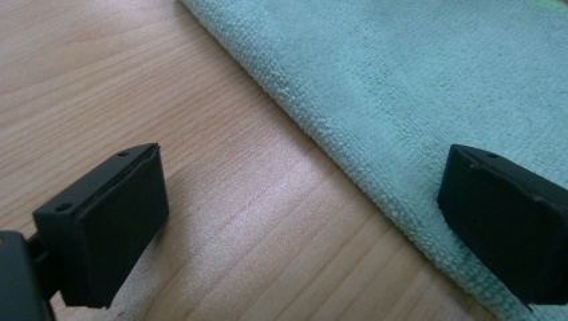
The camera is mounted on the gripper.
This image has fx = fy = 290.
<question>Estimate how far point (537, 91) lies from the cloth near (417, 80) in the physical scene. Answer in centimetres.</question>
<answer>~5 centimetres</answer>
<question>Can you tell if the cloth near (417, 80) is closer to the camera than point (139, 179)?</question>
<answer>no</answer>
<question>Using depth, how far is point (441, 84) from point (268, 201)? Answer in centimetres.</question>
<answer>~8 centimetres</answer>
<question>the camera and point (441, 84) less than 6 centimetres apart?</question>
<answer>no</answer>
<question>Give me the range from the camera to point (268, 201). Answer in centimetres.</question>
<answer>~10 centimetres</answer>
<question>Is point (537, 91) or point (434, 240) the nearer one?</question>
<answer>point (434, 240)</answer>
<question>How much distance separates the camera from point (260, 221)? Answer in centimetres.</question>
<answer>~10 centimetres</answer>
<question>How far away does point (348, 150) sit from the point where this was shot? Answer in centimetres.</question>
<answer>~9 centimetres</answer>
